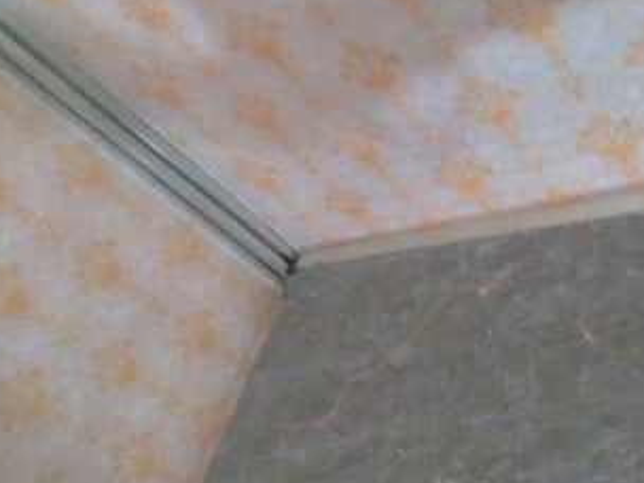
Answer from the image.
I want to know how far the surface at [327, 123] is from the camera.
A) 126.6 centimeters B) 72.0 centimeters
B
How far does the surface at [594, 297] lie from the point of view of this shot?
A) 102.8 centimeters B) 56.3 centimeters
B
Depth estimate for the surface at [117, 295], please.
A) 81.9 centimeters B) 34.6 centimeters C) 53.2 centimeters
A
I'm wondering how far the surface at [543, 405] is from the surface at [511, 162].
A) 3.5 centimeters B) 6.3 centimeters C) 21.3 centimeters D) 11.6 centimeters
C
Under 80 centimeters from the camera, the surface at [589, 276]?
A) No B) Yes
B
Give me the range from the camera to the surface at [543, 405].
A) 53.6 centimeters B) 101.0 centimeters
A
